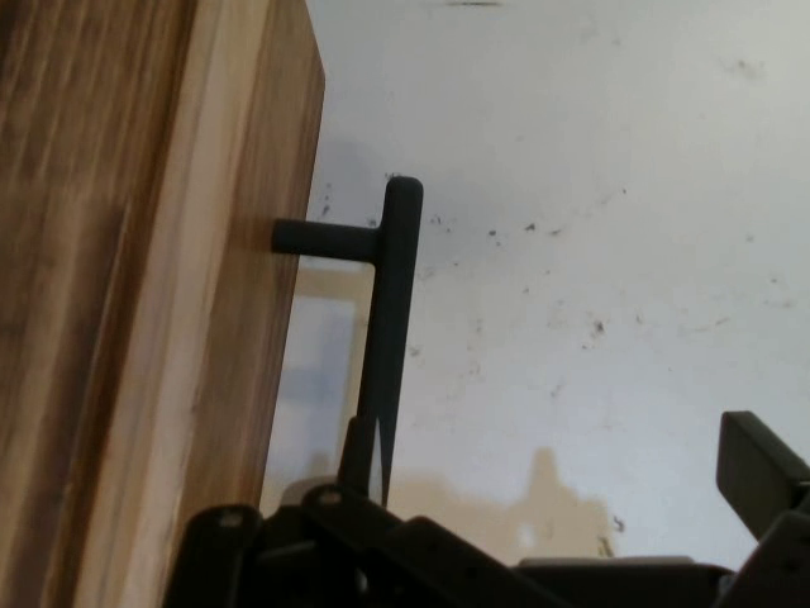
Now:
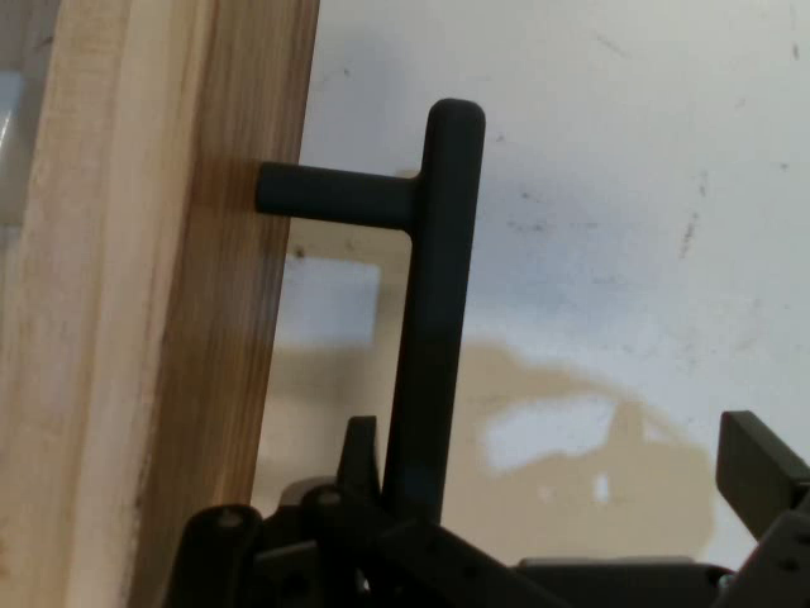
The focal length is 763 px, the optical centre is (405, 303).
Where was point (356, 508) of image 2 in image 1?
on the gripper
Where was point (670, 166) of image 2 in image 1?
out of view
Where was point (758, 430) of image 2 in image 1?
on the gripper
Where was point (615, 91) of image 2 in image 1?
out of view
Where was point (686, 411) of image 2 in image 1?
out of view
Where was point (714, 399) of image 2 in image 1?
out of view
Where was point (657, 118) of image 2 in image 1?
out of view
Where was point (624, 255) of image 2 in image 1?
out of view
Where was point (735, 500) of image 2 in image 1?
on the gripper
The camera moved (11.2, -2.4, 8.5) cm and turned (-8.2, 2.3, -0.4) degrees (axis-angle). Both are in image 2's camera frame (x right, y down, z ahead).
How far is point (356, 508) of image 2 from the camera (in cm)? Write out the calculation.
Same point in image 1: it moves with the camera, so can't triangulate
Depth ≈ 12.4 cm
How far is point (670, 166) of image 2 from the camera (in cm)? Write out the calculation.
Same point in image 1: out of view, so can't triangulate
Depth ≈ 26.2 cm
